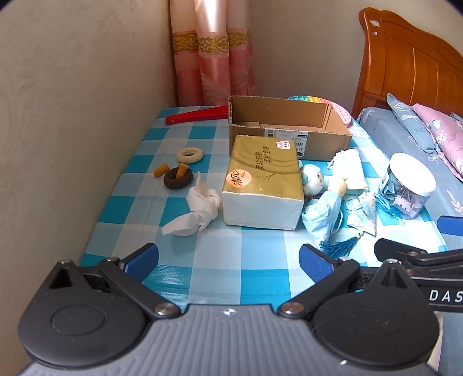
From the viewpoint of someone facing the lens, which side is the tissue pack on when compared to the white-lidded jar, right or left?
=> Right
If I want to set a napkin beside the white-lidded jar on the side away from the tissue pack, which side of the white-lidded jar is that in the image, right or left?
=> Right
